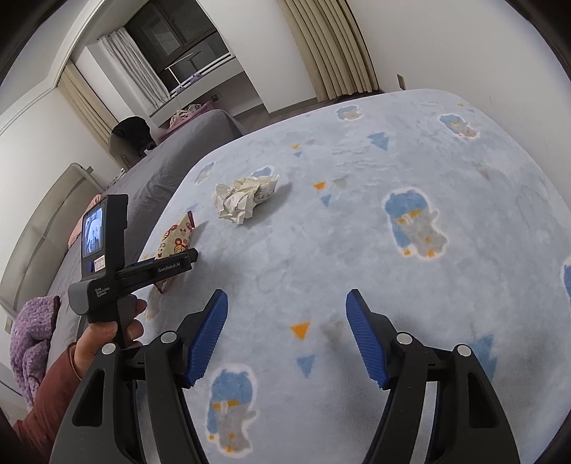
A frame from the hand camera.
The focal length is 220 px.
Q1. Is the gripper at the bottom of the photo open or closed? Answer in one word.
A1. Open

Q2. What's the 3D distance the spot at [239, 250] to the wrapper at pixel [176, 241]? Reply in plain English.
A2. It comes to 10.8 centimeters.

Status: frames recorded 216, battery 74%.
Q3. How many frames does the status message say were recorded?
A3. 216 frames

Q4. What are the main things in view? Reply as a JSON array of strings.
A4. ["patterned grey-blue surface", "crumpled whitish item", "orange and brown patterned item", "black gripper", "hand", "sofa", "purple fabric", "curtains", "window"]

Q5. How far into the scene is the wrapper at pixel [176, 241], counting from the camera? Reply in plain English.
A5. Somewhere near 28.7 centimeters.

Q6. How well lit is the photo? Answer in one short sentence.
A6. The scene is brightly and evenly lit.

